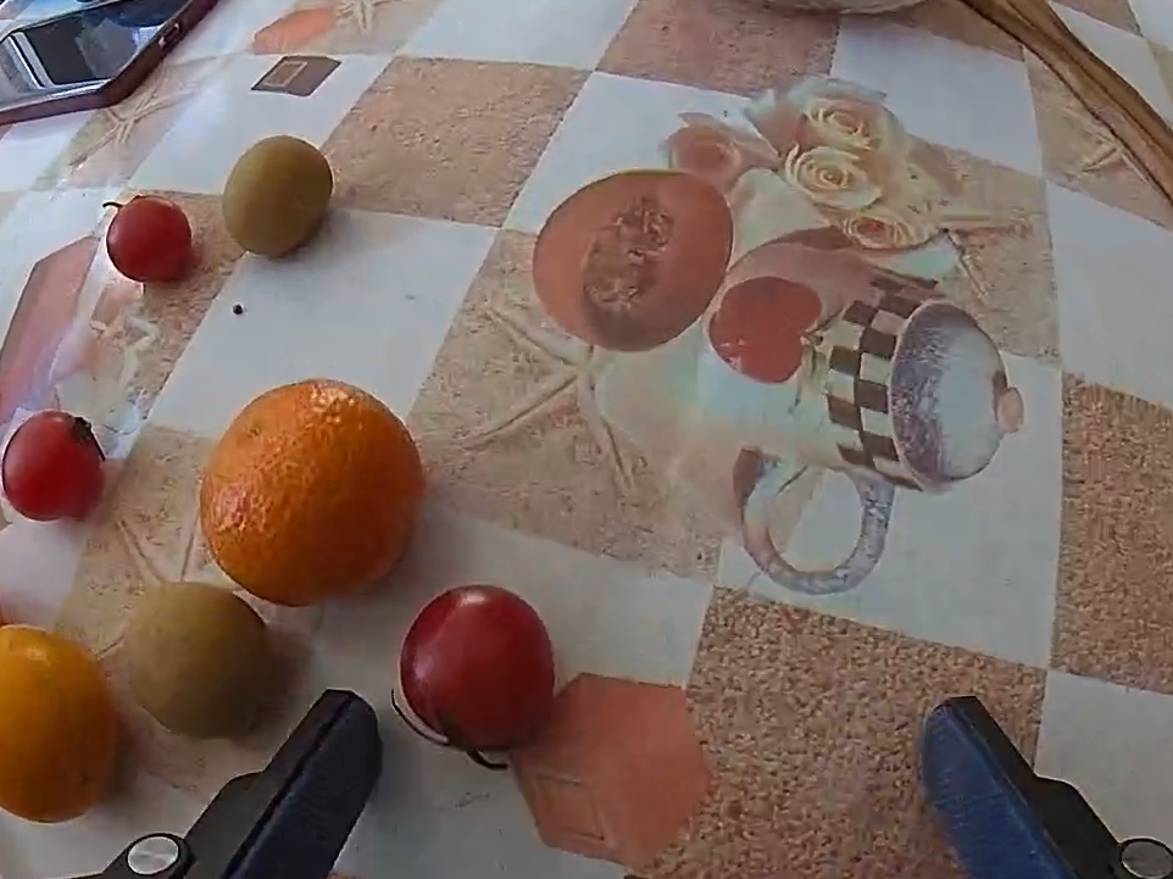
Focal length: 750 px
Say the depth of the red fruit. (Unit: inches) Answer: 4.0in
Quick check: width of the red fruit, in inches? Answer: 0.9in
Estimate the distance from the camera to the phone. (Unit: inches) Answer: 8.0in
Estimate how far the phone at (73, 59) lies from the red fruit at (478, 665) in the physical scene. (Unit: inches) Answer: 12.2in
